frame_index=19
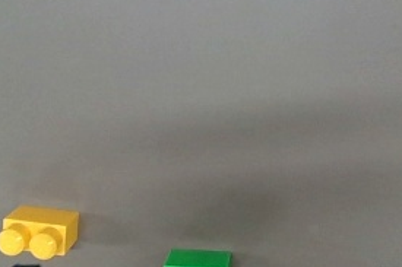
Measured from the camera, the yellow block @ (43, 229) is 54.1 centimetres away.
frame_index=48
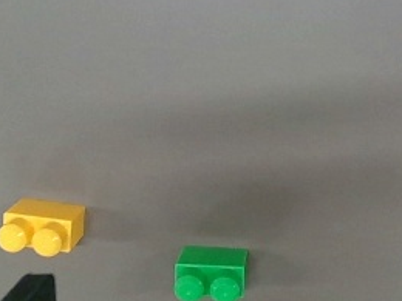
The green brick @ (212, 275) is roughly 6.5 centimetres across.
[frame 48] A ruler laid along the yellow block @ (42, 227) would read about 7.3 centimetres.
